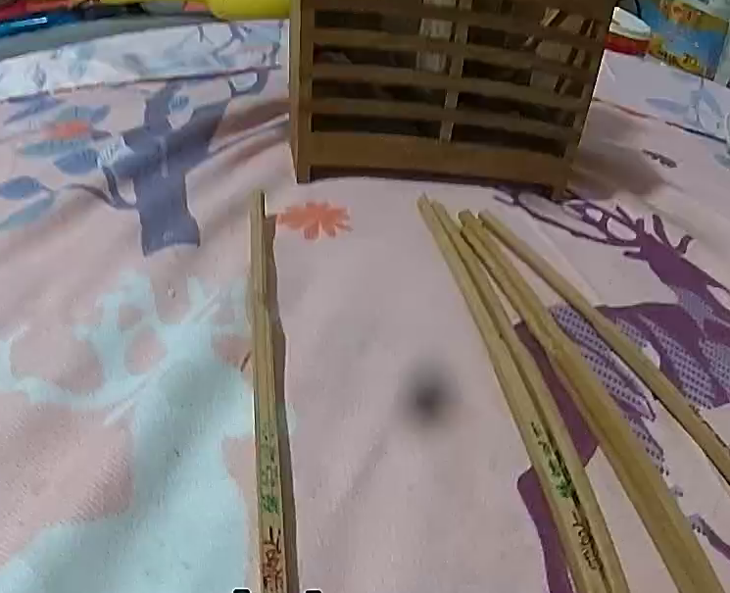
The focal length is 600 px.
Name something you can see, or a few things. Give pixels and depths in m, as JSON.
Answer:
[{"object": "slatted wooden holder", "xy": [447, 76], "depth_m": 0.266}, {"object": "lone chopstick", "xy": [269, 419], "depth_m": 0.159}]

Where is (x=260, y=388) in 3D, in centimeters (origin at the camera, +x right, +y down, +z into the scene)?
(-3.0, 2.6, 16.7)

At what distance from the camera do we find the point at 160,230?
0.229 metres

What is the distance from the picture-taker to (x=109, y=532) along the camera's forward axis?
0.125 meters

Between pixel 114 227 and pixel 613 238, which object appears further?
pixel 613 238

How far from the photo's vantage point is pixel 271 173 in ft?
0.917

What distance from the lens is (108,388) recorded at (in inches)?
6.36

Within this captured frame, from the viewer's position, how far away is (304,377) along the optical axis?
17.6 cm

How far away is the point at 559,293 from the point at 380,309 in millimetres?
78

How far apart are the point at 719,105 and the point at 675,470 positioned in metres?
0.565

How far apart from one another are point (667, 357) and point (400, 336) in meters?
0.109

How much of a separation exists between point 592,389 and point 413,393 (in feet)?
0.202

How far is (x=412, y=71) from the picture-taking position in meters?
0.262

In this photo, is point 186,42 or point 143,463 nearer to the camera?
point 143,463

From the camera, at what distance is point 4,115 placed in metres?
0.340

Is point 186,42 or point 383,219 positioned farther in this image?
point 186,42

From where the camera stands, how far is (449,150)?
11.35 inches

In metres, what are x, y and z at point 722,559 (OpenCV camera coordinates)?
(0.112, 0.069, 0.147)
